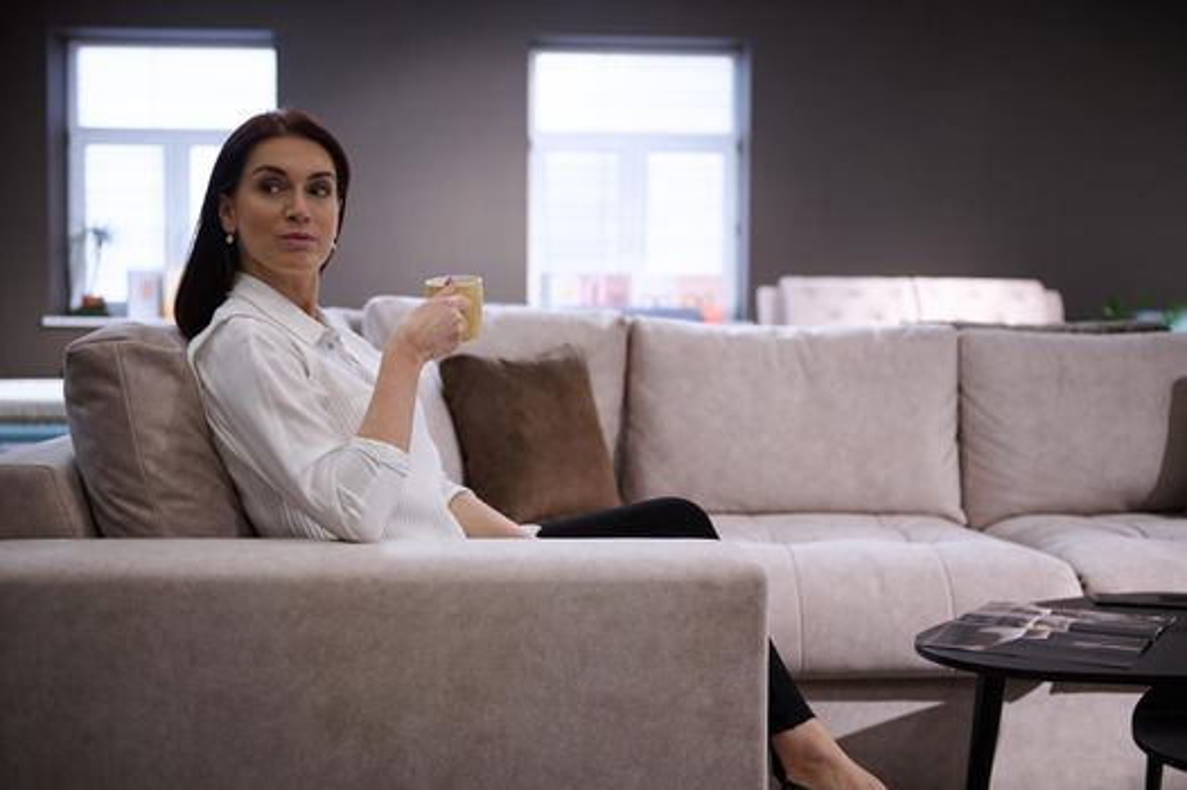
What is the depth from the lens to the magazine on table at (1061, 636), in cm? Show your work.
Opposite edges: (942, 623), (1154, 642)
Real size across the line of sight: about 30.1 cm
Size in pixels = sqrt((1154 - 942)^2 + (642 - 623)^2) = 213 px
Focal length: about 1220 px
Distance = focal length * real size / size in pixels = 1220 * 30.1 / 213 = 172.4 cm
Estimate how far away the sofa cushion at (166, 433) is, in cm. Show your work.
Opposite edges: (103, 327), (181, 538)
Real size across the line of sight: about 26.7 cm
Size in pixels = sqrt((181 - 103)^2 + (538 - 327)^2) = 225 px
Distance = focal length * real size / size in pixels = 1220 * 26.7 / 225 = 144.8 cm
